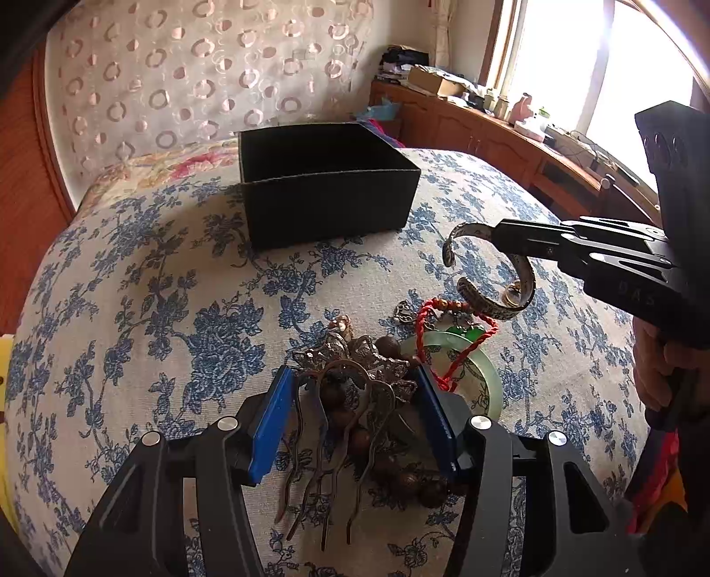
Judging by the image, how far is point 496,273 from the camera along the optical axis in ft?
0.68

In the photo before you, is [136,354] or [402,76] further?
[402,76]

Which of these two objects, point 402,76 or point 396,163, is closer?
point 396,163

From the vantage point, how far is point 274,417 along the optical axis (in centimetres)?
8.7

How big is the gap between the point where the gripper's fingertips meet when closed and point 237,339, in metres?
0.07

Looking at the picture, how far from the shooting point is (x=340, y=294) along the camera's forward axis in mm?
174

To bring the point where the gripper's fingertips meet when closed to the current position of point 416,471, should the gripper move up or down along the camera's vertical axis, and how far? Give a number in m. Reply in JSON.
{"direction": "down", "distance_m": 0.046}

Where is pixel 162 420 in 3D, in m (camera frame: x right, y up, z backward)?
(-0.101, -0.062, -0.107)

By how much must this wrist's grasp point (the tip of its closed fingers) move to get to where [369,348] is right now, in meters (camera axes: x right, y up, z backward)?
(0.007, 0.014, 0.007)

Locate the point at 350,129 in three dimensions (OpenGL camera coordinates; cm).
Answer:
(-0.4, 18.3, -24.9)

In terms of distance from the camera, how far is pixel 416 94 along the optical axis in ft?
4.56

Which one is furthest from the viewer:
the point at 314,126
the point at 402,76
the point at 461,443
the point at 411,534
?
the point at 402,76

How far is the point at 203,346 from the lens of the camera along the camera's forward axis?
0.14m

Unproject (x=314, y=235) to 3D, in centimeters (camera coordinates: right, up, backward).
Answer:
(-3.0, 5.0, -19.6)

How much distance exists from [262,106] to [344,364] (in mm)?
2100

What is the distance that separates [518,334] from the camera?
0.17m

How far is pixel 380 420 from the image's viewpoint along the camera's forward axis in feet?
0.38

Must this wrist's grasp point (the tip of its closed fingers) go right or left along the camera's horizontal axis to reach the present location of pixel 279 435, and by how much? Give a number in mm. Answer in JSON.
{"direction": "left", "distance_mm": 27}

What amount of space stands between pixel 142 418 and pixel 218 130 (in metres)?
2.07

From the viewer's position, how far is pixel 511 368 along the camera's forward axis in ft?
0.50

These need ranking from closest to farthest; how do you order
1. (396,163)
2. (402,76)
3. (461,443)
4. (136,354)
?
(461,443)
(136,354)
(396,163)
(402,76)

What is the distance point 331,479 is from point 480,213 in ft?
0.93

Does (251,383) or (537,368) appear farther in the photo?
(537,368)

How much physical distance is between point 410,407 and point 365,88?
2358mm

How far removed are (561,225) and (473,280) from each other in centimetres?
8.4

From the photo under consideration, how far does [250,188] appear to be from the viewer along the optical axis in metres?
0.15

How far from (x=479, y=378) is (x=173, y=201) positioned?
12.40 inches
